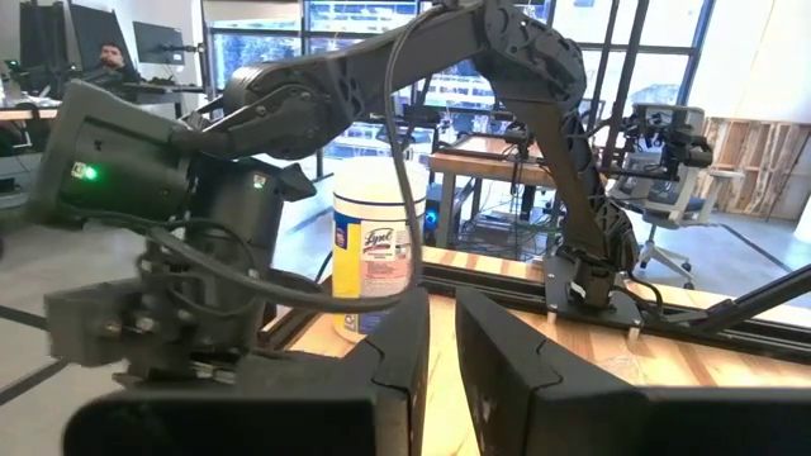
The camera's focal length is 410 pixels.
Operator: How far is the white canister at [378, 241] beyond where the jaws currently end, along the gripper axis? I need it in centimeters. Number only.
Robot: 32
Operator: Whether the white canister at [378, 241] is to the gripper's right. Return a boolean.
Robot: false
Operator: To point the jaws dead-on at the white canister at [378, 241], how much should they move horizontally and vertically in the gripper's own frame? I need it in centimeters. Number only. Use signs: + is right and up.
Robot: [-4, -11]
